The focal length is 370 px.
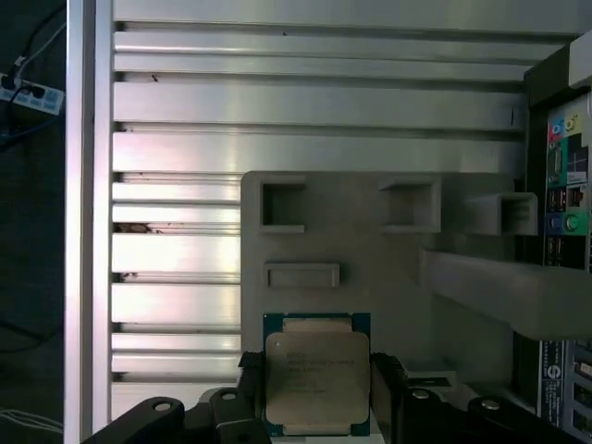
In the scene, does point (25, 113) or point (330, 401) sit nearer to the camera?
point (330, 401)

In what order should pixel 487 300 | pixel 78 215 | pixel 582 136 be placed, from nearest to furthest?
pixel 487 300 → pixel 582 136 → pixel 78 215

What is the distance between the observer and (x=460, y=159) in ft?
0.959

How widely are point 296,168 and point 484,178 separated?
14.9cm

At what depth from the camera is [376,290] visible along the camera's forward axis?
28.6 cm

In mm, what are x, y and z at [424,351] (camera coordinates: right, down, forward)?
(102, 99, 288)

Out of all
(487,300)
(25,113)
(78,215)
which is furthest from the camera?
(25,113)

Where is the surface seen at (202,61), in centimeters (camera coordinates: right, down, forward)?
(-7.4, -13.0, 28.7)

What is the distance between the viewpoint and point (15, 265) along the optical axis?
106.9 centimetres

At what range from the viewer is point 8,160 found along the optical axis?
105.4 centimetres

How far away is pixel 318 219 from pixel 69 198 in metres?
0.195

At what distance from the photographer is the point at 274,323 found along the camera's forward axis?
0.149 meters

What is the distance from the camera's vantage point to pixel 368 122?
291 millimetres

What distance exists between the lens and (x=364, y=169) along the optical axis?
0.290m

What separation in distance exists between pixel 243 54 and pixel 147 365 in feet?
0.851

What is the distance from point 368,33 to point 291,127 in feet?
0.319

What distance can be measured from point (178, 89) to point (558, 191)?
297 mm

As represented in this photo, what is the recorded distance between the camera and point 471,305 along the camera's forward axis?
0.213 meters

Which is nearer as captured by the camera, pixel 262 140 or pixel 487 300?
pixel 487 300

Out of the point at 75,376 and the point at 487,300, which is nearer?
the point at 487,300

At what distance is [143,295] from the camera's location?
288 mm

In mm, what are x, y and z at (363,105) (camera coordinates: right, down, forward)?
(54, -96, 290)

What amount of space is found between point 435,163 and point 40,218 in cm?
116.0
